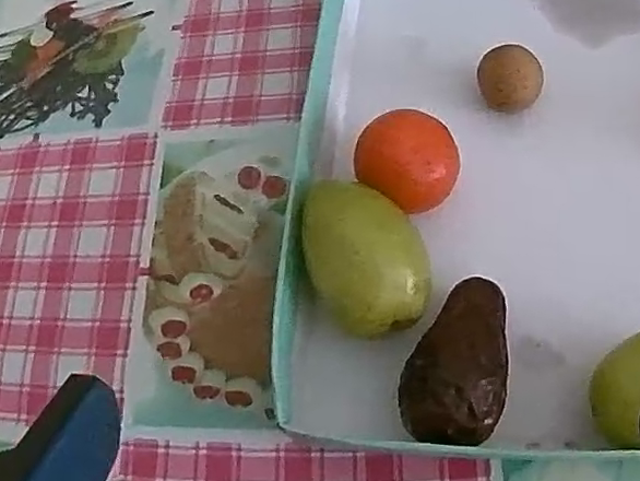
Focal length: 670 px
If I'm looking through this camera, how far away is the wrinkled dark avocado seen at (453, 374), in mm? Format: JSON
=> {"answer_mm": 182}
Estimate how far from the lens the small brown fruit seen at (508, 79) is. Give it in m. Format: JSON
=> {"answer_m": 0.240}
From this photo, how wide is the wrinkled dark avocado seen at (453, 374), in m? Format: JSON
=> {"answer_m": 0.029}
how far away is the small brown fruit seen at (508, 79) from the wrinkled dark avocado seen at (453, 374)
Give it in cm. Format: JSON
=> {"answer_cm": 11.3}
